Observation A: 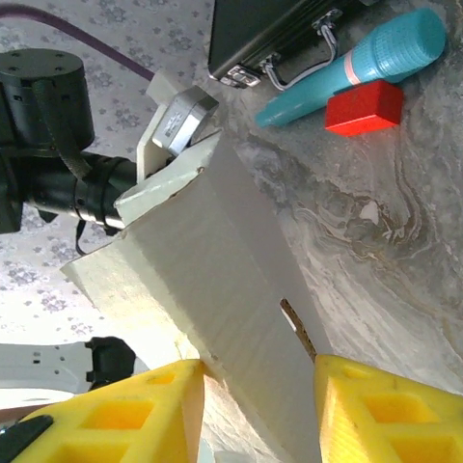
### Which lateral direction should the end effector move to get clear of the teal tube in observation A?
left

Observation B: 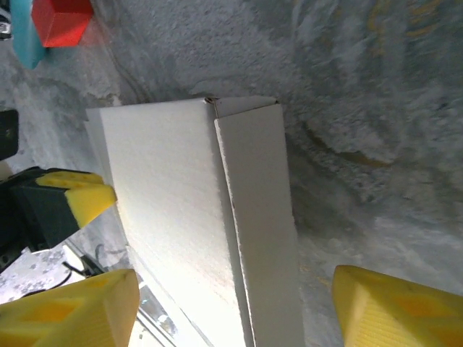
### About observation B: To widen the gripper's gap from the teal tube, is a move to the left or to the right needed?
right

